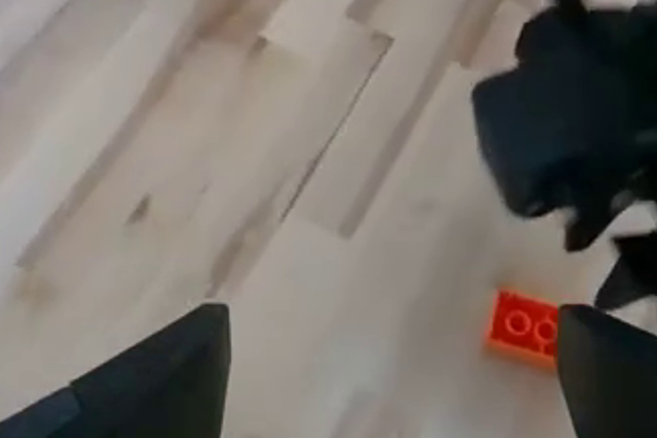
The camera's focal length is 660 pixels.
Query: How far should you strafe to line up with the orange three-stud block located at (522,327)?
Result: From here, 9.7 cm right.
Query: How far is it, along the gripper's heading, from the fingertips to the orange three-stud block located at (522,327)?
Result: It's 24.0 cm.
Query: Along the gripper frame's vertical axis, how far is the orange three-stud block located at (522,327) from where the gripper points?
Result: Move the gripper 13.6 cm down.
